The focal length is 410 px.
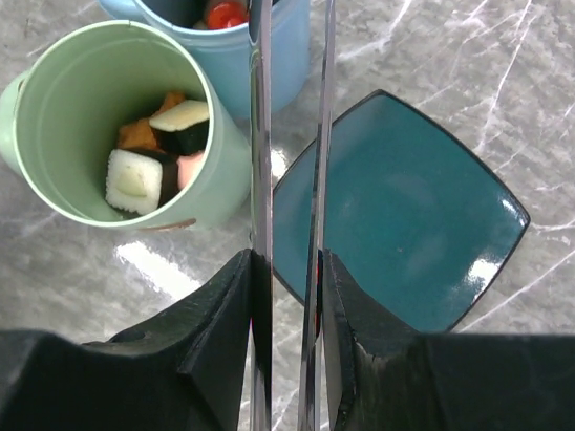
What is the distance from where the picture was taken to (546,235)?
35.2cm

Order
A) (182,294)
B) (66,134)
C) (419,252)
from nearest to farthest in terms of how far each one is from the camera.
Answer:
1. (66,134)
2. (419,252)
3. (182,294)

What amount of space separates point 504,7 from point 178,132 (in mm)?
312

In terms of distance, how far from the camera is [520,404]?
30mm

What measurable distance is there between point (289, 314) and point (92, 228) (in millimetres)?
188

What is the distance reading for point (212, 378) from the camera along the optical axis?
0.262ft

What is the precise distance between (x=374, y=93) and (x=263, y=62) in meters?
0.202

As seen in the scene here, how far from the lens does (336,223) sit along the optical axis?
34.4 centimetres

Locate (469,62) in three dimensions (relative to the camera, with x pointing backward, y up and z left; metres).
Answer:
(-0.361, 0.138, -0.164)

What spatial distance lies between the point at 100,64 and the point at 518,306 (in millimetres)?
370

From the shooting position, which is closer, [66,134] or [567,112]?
[66,134]

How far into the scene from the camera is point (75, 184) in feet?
0.824

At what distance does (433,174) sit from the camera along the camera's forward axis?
1.108ft

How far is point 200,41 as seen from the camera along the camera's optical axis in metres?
0.217

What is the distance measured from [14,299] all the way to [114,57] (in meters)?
0.250

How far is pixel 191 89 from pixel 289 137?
0.100 m

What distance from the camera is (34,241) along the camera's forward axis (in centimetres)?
36.9

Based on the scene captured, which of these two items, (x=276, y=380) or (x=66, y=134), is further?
(x=276, y=380)

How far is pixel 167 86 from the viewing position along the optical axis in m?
0.297

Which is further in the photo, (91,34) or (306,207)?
(306,207)

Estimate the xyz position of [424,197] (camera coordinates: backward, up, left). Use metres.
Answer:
(-0.339, 0.015, -0.114)

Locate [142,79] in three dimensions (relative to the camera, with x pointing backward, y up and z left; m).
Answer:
(-0.278, 0.092, 0.097)

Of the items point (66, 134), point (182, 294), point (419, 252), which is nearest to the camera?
point (66, 134)
